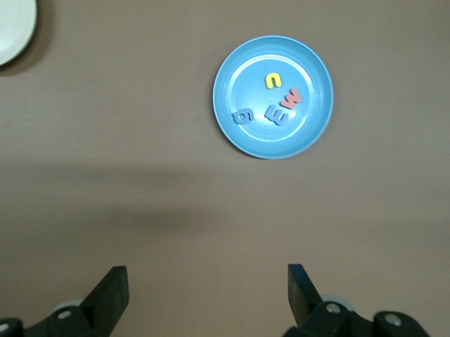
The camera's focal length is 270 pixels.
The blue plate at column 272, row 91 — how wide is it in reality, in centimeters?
It measures about 19.6 centimeters.

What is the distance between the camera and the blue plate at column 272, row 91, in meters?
Around 0.459 meters.

